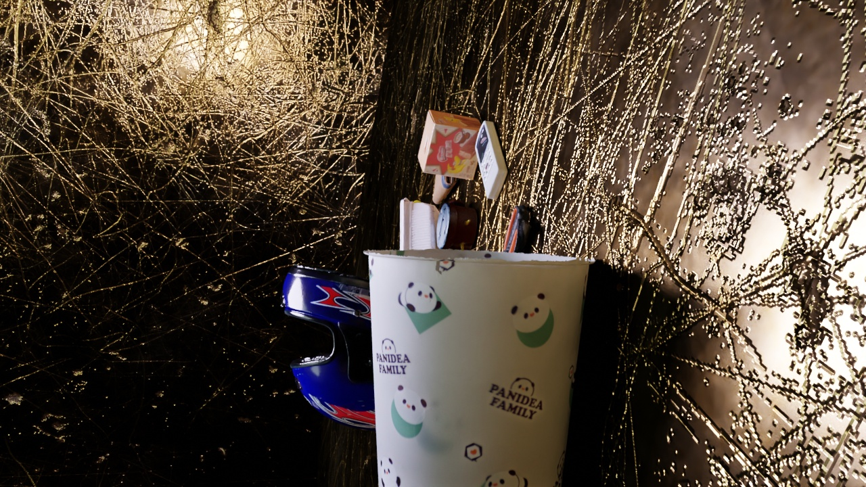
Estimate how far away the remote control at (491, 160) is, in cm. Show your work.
Edges: (481, 123), (498, 195)
Actual span across the view ≈ 11.9 cm
Span in the image = sqrt((498 - 481)^2 + (195 - 123)^2) = 74 px
Focal length ≈ 620 px
Distance from the camera = focal length * actual span / span in the image = 620 * 11.9 / 74 = 99.7 cm
